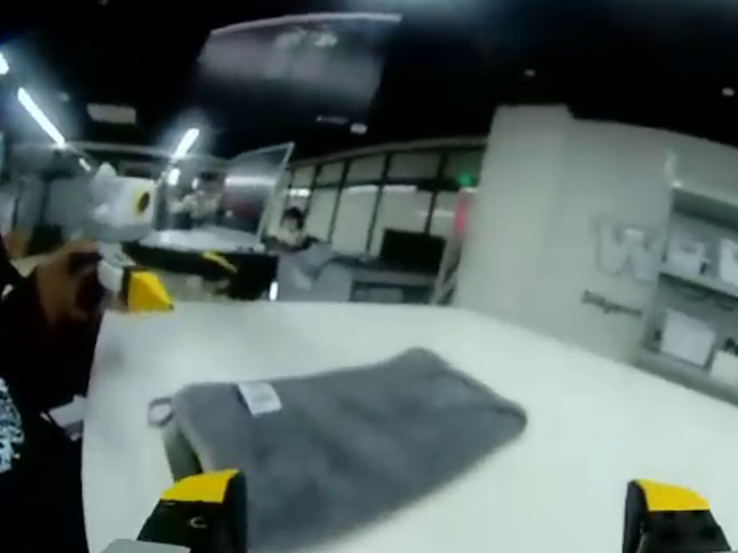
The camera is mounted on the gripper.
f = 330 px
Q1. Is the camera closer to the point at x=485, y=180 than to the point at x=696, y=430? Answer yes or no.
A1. no

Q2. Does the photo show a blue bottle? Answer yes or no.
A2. no

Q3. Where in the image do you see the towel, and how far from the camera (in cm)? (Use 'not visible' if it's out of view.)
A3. x=351, y=425, 27 centimeters

